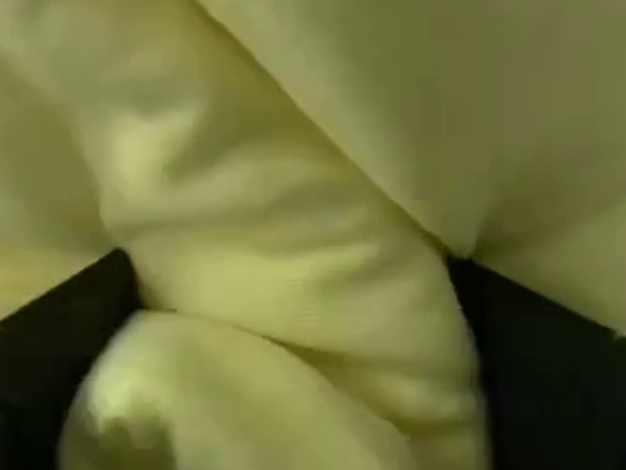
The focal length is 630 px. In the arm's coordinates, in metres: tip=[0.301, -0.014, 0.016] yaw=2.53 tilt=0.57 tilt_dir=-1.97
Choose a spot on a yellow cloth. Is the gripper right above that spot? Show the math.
Yellow cloth: at (271, 284)
Spot straight below the gripper: (286, 291)
Offset right in the image ≈ 0.000 m
Offset up in the image ≈ 0.000 m
Image right, in the arm's axes = (cos(yaw), sin(yaw)) = (cos(2.53), sin(2.53)) = (-0.819, 0.574)
Image up, in the arm's axes = (-sin(yaw), cos(yaw)) = (-0.574, -0.819)
Move = offset right × image right + offset up × image up = 0.000 × (-0.819, 0.574) + 0.000 × (-0.574, -0.819) = (0.000, 0.000) m
Goal = tip + move = (0.301, -0.014) + (0.000, 0.000) = (0.301, -0.014) m
Distance to move = √(0.000² + 0.000²) = 0.000 m
Lined up (within 0.02 m)? 0.000 < 0.02, so yes
